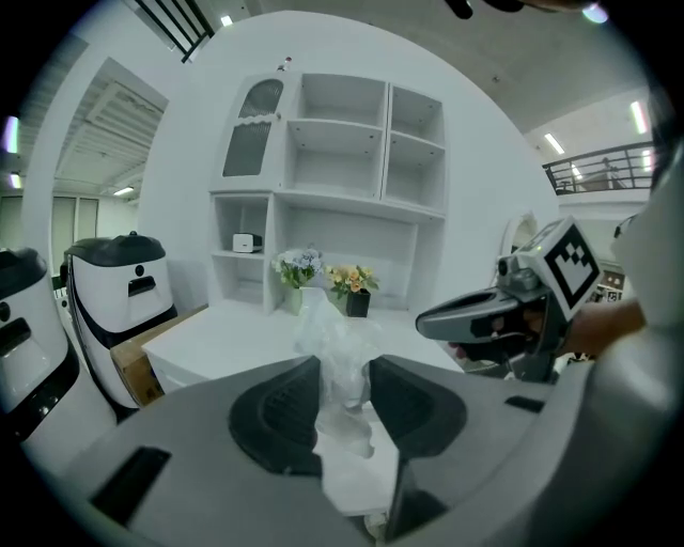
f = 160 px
[request] What is the direct line distance between point (467, 185) and the white shelves near (353, 140) (cm)? No need to be exact. Tell me briefly.
[reply] Straight-line distance, point (467, 185) to the white shelves near (353, 140): 69 cm.
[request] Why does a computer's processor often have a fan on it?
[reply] The fan helps carry heat away so the processor doesn't overheat.
[request] As seen in the photo, which lies farther from the camera: the white shelves near (353, 140) or point (388, 370)? Answer in a sentence.
[reply] Measured from the camera, the farther of the white shelves near (353, 140) and point (388, 370) is the white shelves near (353, 140).
[request] What's the depth to point (467, 185) (cm)? No need to be exact. Answer in a sentence.
[reply] The depth of point (467, 185) is 72 cm.
[request] Would you say point (399, 296) or point (379, 156) is farther from the camera? Answer in a sentence.
[reply] Of point (399, 296) and point (379, 156), the more distant from the viewpoint is point (399, 296).
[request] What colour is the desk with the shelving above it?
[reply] The desk is white.
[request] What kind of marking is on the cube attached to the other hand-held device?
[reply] It has a black and white square marker with a blocky pattern.
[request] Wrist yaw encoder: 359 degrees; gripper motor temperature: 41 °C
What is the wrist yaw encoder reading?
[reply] 359 degrees
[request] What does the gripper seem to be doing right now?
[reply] It seems to be holding a crumpled, see-through piece of plastic over a white desk.
